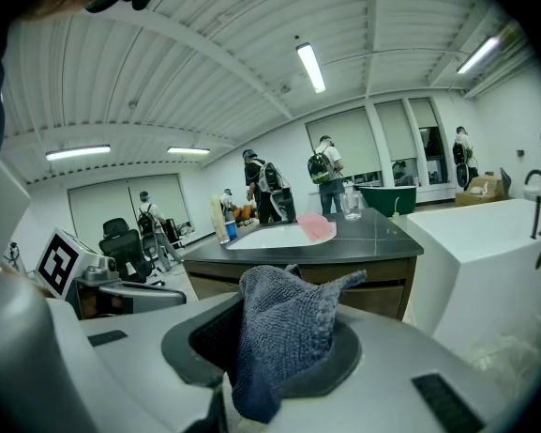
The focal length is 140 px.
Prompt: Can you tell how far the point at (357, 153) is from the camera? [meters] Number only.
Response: 3.081

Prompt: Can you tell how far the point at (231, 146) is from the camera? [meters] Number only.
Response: 4.020

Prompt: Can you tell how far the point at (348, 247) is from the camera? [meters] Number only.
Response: 0.311

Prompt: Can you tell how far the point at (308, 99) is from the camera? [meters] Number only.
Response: 2.759

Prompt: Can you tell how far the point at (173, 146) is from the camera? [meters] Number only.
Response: 2.633

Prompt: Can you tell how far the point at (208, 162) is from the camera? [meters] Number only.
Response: 4.829

